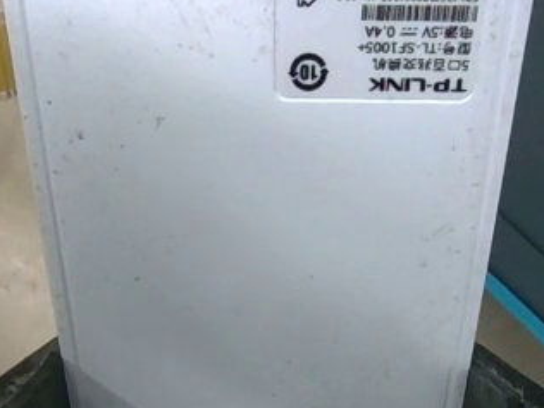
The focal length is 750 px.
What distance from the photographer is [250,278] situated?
0.116 m

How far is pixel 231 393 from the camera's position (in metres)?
0.124

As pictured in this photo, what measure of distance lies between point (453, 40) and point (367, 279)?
3.8 centimetres

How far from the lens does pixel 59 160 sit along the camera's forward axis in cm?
11.0

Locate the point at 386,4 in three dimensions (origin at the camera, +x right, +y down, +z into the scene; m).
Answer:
(0.015, -0.026, 0.100)

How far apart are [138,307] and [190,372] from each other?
0.014 meters

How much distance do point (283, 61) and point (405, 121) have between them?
0.75 inches

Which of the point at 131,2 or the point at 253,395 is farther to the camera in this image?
the point at 253,395

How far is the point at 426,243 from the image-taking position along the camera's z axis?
0.375ft

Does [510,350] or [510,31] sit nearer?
[510,31]

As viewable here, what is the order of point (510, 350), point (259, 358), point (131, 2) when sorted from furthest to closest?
point (510, 350) → point (259, 358) → point (131, 2)

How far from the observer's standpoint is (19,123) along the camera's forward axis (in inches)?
12.59

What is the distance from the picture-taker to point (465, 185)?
0.362 ft

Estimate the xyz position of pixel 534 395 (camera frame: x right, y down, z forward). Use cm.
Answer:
(3.8, 2.8, 10.5)

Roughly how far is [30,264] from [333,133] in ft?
0.790

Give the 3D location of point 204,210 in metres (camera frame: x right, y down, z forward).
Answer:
(-0.010, 0.001, 0.113)

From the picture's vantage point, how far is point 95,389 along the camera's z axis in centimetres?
12.5

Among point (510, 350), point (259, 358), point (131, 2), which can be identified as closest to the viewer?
point (131, 2)

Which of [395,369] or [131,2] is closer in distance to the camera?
[131,2]

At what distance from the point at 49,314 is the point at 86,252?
214 mm

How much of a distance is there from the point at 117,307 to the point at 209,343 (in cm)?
1.6

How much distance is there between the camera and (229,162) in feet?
0.359

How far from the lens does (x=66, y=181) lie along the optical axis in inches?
4.39
